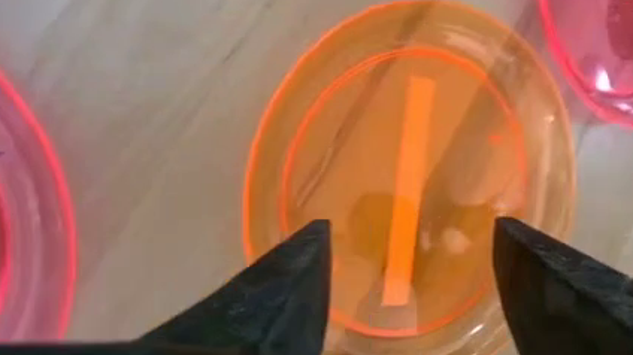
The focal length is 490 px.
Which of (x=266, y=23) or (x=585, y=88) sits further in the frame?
(x=585, y=88)

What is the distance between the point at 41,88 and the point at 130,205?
0.138ft

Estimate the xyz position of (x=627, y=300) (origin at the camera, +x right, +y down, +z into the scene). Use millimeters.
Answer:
(43, 17, 62)

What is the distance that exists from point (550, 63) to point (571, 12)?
0.029m

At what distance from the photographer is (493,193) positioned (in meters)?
0.214

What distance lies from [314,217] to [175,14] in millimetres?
84

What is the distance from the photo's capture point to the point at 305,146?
7.02 inches

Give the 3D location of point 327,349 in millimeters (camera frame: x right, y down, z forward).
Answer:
(5, 66, 189)

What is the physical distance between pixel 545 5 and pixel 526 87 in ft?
0.134

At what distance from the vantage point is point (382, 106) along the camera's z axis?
0.617 feet

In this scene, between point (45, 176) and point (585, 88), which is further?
point (585, 88)

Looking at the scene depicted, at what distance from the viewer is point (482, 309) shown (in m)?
0.218

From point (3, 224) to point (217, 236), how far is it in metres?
0.060

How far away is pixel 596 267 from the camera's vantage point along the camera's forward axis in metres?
0.074

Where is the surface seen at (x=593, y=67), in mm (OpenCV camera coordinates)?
(141, -56, 229)

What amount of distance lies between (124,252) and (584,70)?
0.721ft

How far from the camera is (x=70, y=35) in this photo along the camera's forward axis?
0.148 meters

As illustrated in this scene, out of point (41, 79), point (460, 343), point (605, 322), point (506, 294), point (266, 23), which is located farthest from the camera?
point (460, 343)

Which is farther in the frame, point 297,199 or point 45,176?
point 297,199

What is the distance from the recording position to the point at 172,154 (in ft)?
0.533

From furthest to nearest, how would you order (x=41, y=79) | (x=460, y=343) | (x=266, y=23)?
(x=460, y=343), (x=266, y=23), (x=41, y=79)

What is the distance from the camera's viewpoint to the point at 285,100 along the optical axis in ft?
0.568

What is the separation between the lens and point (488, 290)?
0.220m
